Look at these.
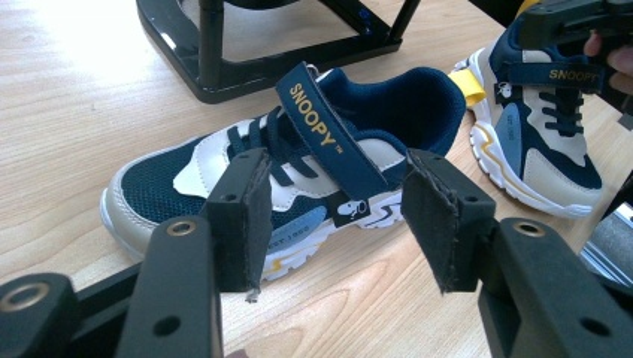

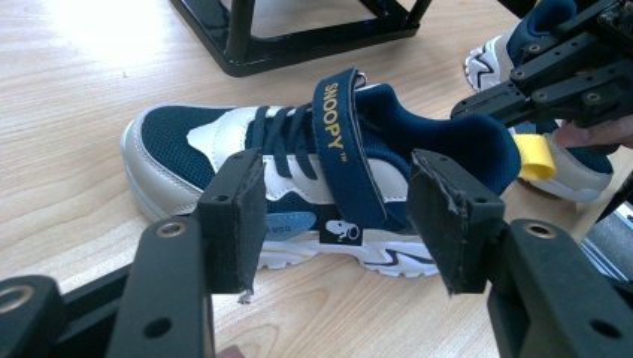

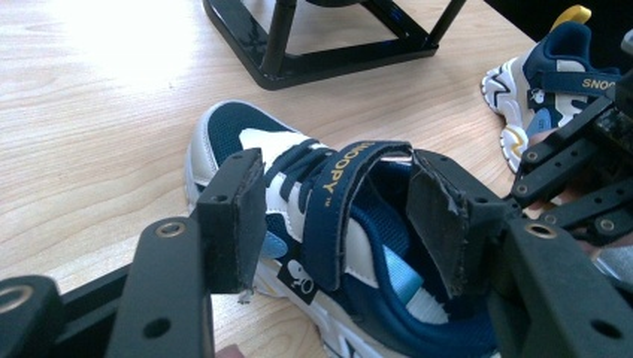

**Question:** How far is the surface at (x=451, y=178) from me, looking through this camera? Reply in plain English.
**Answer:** 8.9 centimeters from the camera.

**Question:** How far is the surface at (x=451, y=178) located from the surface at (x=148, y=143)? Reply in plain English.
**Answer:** I get 20.9 centimeters.

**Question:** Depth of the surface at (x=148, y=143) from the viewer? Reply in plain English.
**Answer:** Looks like 22.7 centimeters.

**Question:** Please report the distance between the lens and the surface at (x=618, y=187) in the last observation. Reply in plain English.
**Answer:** I'd estimate 15.9 centimeters.

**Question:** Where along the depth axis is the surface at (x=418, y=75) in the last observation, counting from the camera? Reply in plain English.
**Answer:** The depth is 38.7 centimeters.

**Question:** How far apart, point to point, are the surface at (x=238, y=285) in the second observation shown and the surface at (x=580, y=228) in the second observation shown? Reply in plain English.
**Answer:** Best guess: 35.0 centimeters.

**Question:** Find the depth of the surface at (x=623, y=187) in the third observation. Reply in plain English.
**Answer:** I'd say 15.8 centimeters.

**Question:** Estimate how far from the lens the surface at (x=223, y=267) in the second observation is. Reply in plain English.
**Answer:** I'd estimate 7.9 centimeters.

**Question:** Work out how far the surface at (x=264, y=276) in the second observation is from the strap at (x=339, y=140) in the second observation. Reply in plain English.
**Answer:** Approximately 9.4 centimeters.

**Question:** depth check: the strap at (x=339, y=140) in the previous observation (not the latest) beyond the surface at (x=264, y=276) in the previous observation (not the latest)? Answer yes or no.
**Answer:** no

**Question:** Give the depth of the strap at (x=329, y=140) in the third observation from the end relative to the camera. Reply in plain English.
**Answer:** Roughly 15.8 centimeters.

